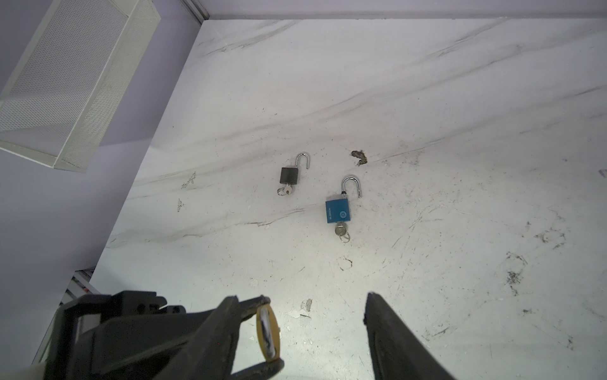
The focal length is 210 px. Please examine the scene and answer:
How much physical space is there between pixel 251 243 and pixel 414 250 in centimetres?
27.5

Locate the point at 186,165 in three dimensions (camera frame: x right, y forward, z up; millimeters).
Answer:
(-266, 497, 41)

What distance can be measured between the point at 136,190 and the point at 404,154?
608 mm

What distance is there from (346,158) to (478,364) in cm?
31.2

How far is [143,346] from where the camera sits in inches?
4.01

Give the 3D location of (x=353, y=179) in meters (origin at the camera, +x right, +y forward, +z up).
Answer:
(0.091, 0.361, 0.007)

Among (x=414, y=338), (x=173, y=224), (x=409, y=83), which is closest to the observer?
(x=414, y=338)

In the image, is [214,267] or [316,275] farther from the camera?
[214,267]

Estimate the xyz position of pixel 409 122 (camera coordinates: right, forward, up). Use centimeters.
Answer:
(18.6, 36.2, 9.8)

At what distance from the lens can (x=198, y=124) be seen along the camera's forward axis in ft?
1.695

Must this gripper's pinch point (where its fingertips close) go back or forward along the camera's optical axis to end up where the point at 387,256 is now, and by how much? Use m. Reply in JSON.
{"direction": "forward", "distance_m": 0.230}

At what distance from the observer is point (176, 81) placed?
0.607 m

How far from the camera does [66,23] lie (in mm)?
381

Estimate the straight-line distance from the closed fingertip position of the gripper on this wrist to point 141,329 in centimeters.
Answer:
8.0

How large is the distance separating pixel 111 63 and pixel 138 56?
0.072 m

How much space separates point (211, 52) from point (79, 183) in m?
0.431

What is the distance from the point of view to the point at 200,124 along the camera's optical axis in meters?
0.513

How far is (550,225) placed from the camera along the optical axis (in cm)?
27.6

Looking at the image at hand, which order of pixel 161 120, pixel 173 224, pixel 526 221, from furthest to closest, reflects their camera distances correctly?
pixel 161 120 > pixel 173 224 > pixel 526 221

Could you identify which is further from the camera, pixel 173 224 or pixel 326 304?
pixel 173 224

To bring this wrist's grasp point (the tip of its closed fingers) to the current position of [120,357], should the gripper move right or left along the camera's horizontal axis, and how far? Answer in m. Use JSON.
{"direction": "left", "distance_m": 0.082}

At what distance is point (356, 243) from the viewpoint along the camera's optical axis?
1.123 ft

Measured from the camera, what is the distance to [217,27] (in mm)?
581

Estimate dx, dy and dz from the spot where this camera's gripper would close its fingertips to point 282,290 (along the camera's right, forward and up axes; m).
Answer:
(-0.029, 0.267, -0.118)

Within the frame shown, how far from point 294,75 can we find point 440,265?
41.9 centimetres

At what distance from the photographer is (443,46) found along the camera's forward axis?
0.374 m
